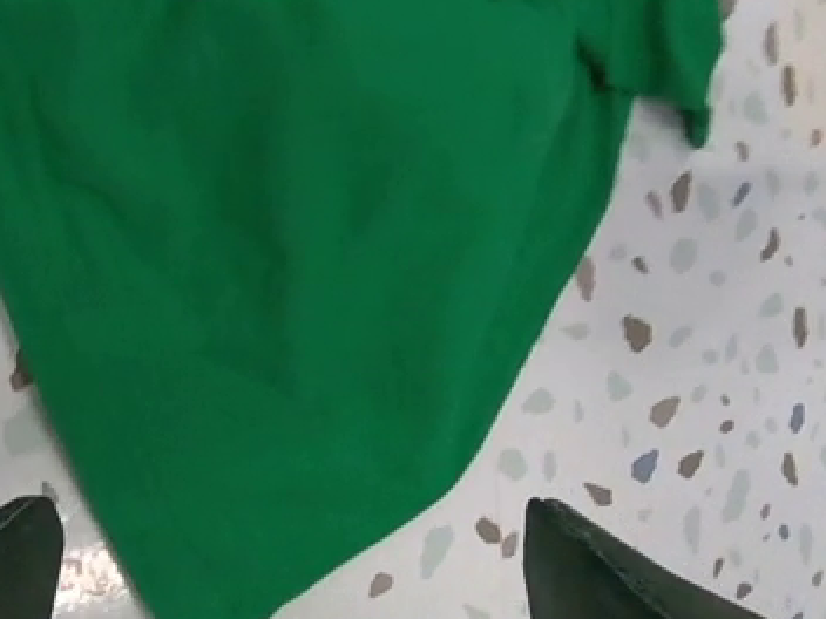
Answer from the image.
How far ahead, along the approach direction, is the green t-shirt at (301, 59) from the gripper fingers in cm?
13.6

